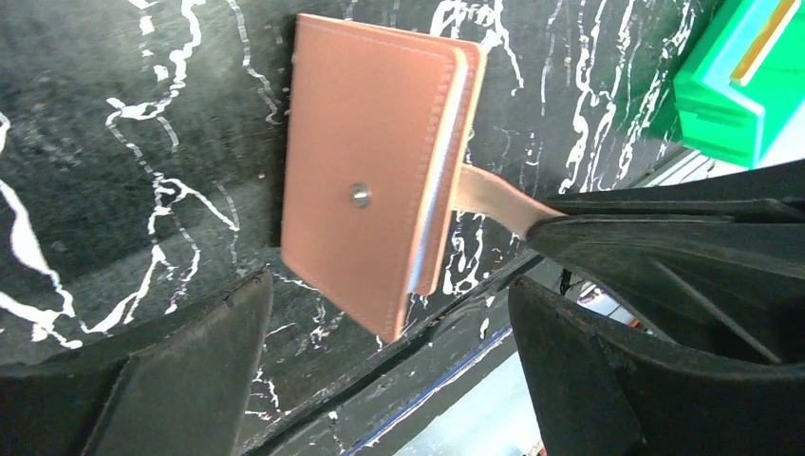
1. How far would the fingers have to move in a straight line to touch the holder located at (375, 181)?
Around 3.6 centimetres
